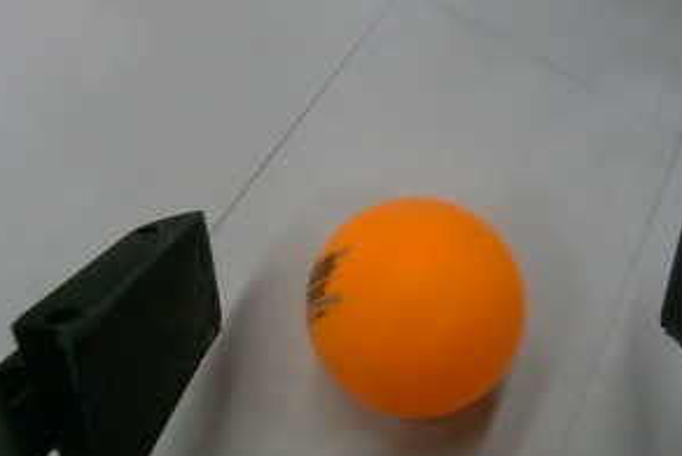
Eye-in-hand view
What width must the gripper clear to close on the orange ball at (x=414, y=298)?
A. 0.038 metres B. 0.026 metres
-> A.
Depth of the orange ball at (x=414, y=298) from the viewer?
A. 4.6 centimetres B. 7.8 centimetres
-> B.
